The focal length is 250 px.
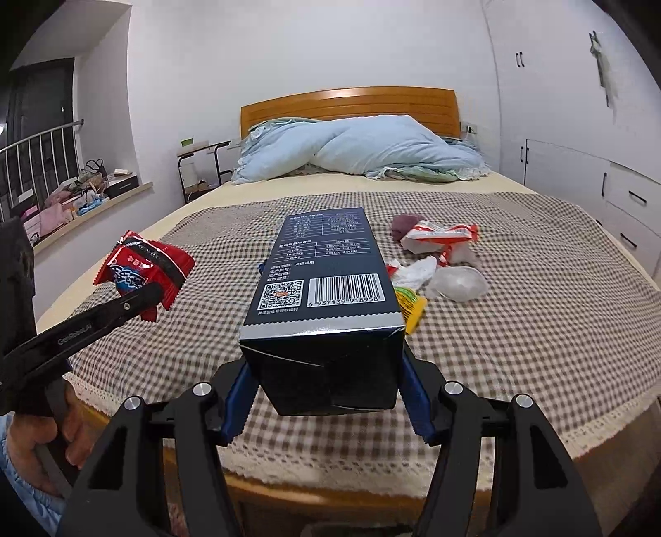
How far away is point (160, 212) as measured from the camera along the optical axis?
63.81 inches

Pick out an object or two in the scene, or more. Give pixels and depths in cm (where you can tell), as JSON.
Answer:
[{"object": "long dark blue box", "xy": [326, 264], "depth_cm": 11.6}, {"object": "cluttered windowsill", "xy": [82, 190]}, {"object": "blue duvet", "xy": [363, 153], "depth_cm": 109.1}, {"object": "side table", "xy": [204, 149], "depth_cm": 182.4}, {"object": "red-and-white wrapper", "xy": [442, 235], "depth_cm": 38.7}, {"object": "yellow wrapper", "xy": [410, 307], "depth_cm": 29.8}]

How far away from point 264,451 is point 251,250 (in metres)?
0.400

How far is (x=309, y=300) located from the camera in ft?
0.312

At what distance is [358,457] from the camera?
16.4 cm

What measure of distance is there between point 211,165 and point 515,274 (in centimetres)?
221.2

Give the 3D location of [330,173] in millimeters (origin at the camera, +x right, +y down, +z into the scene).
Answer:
(10, -567, 1359)

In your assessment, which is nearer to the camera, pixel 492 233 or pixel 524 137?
pixel 492 233

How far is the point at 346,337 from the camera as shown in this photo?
81 millimetres

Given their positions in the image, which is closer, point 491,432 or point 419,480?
point 491,432

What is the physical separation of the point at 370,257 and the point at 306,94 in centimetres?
203.8

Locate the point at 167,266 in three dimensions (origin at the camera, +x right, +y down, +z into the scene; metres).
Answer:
(-0.134, -0.006, 0.181)

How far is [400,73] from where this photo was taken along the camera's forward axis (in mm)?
1459

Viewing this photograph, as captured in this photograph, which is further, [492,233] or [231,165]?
[231,165]

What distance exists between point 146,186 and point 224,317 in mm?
1778

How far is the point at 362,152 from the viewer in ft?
3.602

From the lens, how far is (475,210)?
2.063 ft

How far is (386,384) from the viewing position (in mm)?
96
